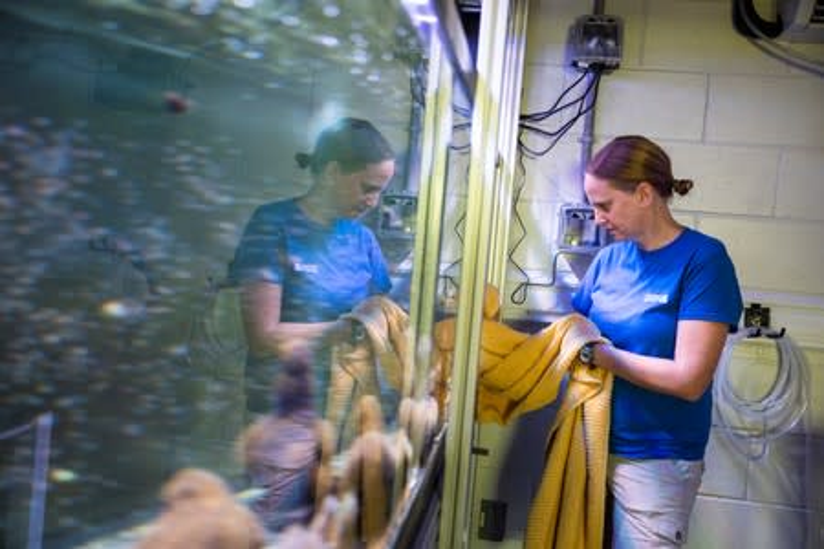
estimated depth of the hanging coiled hose at pixel <766, 407> ... 3.22 m.
estimated depth of the wall-mounted switch box at pixel <579, 229> ... 3.33 m.
estimated depth of the electrical box at pixel <596, 43> ... 3.29 m.
estimated depth of the point at <804, 376> ... 3.24 m.
